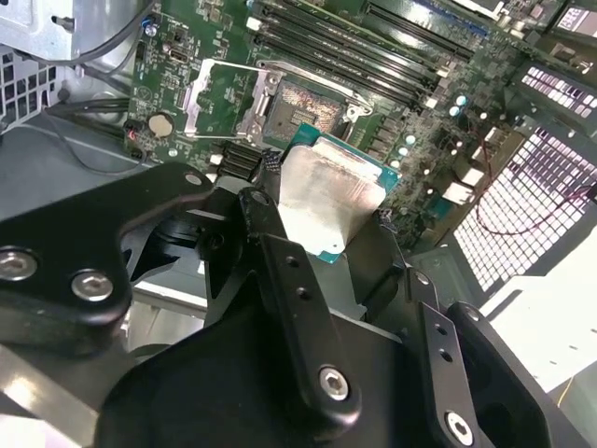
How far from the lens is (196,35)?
282 millimetres

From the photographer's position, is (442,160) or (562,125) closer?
(562,125)

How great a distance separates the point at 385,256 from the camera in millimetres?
130

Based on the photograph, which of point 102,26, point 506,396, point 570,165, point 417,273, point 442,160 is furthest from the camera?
point 442,160

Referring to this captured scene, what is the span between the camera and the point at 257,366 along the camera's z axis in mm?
67

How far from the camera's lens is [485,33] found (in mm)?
272

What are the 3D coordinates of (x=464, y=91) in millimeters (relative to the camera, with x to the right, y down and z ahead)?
(136, -107, 300)

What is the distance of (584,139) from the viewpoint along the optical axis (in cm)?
23.5

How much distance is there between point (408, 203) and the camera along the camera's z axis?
14.34 inches

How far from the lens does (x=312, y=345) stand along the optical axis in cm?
6.6

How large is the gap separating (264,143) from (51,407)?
0.959 ft

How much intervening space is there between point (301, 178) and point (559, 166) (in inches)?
8.22

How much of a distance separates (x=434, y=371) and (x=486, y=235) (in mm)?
252

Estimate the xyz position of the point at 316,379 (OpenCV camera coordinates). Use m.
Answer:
(0.003, 0.026, 0.060)

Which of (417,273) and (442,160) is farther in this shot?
(442,160)

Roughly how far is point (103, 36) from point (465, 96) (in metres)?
0.299

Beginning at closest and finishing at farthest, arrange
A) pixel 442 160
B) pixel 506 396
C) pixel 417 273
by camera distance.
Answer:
pixel 506 396 → pixel 417 273 → pixel 442 160

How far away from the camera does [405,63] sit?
0.944 feet

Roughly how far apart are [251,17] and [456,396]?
0.266 meters

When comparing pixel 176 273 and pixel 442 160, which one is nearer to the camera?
pixel 176 273

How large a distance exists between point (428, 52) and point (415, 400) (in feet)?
0.912

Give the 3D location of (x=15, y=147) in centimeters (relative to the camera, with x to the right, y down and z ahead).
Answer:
(-22.6, -6.0, 29.4)

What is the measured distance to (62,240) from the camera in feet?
0.213
